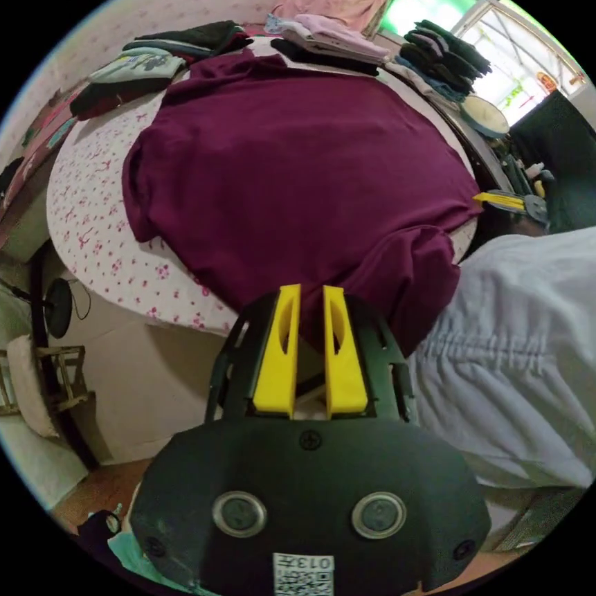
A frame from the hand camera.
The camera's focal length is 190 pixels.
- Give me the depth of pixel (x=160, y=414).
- about 85.0 centimetres
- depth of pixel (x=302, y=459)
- about 4.3 centimetres
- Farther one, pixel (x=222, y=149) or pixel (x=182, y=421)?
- pixel (x=182, y=421)
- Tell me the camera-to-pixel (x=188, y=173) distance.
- about 20.5 centimetres
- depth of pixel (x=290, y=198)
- about 23.8 centimetres
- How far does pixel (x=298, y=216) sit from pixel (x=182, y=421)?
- about 123.4 centimetres
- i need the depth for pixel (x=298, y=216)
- about 23.7 centimetres
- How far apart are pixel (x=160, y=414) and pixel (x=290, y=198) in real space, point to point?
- about 128.9 centimetres
